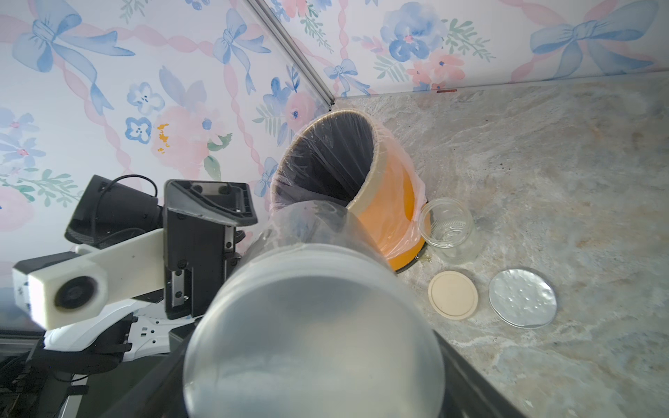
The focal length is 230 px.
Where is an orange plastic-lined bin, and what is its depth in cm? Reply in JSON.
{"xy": [347, 164], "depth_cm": 50.3}
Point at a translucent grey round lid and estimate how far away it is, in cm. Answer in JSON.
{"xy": [523, 301], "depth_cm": 36.6}
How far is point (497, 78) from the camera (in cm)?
54.3
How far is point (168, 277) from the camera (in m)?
0.198
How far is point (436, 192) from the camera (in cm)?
53.0
